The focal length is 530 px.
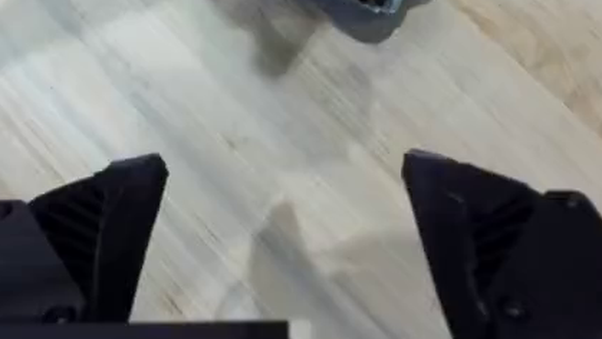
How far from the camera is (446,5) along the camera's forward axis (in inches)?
16.88

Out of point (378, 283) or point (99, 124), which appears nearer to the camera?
point (378, 283)

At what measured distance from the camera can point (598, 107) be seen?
414mm

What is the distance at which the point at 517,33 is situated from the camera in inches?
16.63

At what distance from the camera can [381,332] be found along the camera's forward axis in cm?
42.0

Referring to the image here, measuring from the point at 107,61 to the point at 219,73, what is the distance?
0.10 meters

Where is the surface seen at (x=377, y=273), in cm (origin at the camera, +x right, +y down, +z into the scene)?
(5.9, 8.1, 42.3)

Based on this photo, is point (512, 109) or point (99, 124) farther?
point (99, 124)

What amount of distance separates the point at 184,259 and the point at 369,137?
182 millimetres

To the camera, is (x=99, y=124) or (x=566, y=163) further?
(x=99, y=124)

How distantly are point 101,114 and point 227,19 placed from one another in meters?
0.14

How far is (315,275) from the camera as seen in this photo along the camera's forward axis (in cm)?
42.7

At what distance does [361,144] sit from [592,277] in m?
0.32

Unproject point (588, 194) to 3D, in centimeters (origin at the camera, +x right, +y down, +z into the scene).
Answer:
(21.9, 1.9, 41.2)

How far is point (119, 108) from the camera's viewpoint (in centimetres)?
44.9

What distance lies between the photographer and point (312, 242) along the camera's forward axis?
0.43m

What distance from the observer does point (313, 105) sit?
434 mm

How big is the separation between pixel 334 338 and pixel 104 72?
0.30 metres

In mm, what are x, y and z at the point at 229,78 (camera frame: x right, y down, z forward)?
(-61, -78, 442)

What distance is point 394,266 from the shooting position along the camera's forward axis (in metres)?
0.42

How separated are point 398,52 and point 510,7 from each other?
96mm
